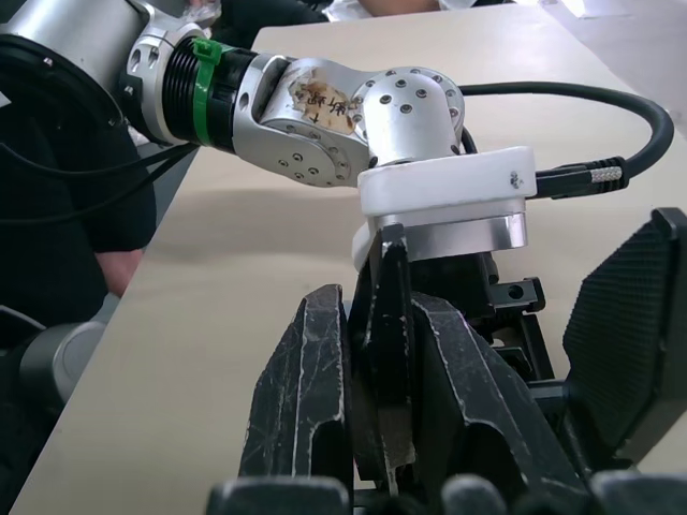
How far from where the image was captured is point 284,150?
231mm

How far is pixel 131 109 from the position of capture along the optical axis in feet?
0.792

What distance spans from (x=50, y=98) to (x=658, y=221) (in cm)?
28.0

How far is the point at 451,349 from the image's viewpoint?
69mm

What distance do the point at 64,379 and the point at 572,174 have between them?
17.45 inches

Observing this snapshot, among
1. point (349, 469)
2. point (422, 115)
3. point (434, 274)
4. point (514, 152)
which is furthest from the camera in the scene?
point (422, 115)

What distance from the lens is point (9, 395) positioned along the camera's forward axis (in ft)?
1.160

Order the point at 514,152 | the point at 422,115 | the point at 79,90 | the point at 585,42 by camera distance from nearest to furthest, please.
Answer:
the point at 514,152 < the point at 422,115 < the point at 79,90 < the point at 585,42

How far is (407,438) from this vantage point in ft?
0.252

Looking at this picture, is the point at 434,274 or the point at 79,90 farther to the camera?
the point at 79,90

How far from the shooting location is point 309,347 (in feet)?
0.227

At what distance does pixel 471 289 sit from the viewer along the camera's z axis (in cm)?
14.2

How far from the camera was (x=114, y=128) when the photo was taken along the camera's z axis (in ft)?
0.827

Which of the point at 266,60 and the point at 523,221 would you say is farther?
the point at 266,60

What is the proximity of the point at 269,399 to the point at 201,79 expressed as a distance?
0.216 meters

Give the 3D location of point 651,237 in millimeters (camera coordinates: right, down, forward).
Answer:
(56, -3, 77)

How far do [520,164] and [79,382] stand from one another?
22.8cm

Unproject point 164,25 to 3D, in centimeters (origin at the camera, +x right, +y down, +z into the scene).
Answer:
(-10.3, -13.1, 23.3)

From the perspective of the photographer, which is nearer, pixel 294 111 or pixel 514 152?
pixel 514 152

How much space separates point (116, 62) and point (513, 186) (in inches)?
9.00

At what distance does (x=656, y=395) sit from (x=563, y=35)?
1.733 ft

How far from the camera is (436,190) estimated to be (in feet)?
0.378

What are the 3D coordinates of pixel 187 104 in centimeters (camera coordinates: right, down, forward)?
(-8.9, -8.5, 23.4)
